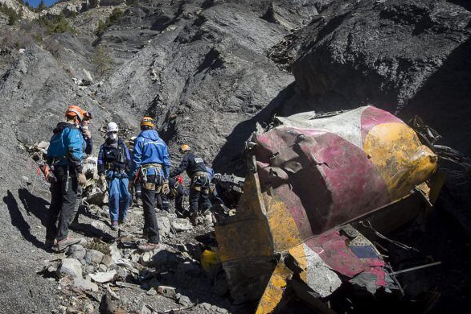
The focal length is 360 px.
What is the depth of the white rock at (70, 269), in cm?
369.1
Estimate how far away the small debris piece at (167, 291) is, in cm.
396.7
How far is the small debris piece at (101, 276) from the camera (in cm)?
386.7
